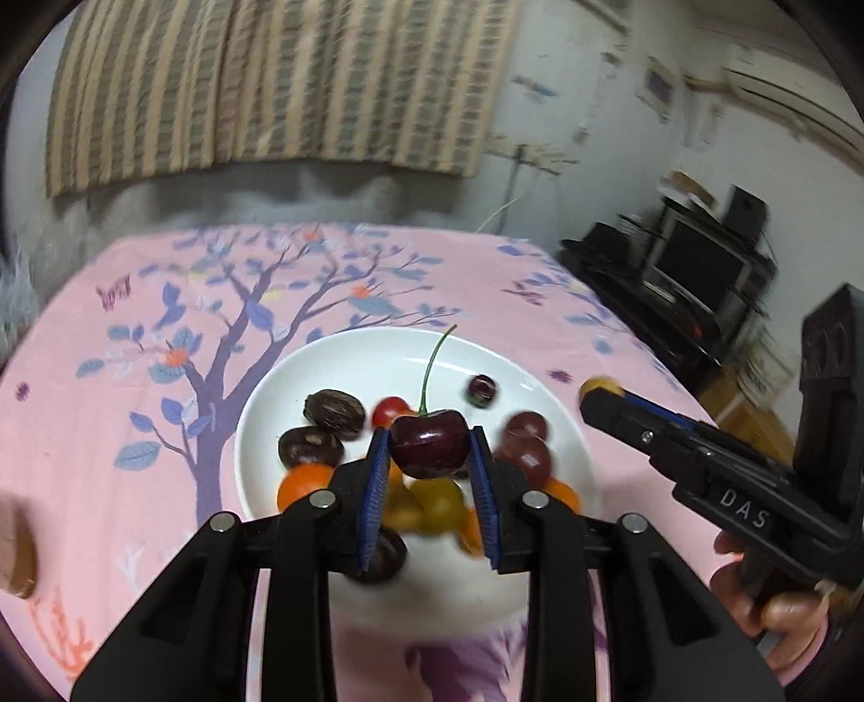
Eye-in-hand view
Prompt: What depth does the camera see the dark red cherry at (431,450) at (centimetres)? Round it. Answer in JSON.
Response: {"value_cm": 11}

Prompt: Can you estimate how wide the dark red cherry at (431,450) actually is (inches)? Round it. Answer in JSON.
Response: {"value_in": 1}

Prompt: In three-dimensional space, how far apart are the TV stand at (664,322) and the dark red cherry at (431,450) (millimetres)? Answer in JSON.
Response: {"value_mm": 1083}

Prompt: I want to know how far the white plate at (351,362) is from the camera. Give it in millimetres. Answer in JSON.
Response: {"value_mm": 280}

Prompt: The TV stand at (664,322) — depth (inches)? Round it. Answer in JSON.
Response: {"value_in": 34}

